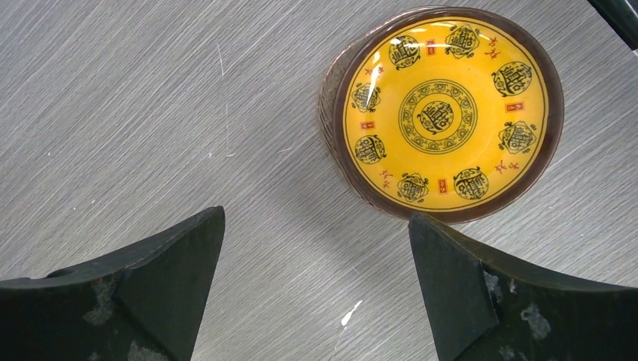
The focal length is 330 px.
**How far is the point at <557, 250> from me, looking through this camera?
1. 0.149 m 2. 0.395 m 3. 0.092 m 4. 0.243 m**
4

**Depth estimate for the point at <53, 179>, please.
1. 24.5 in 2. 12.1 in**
2

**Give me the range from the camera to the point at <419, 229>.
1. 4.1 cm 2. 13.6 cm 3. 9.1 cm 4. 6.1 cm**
2

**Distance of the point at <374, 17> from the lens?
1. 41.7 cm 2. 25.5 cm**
2

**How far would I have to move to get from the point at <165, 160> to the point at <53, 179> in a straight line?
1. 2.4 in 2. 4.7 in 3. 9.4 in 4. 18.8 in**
2

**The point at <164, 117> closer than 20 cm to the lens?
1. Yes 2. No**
2

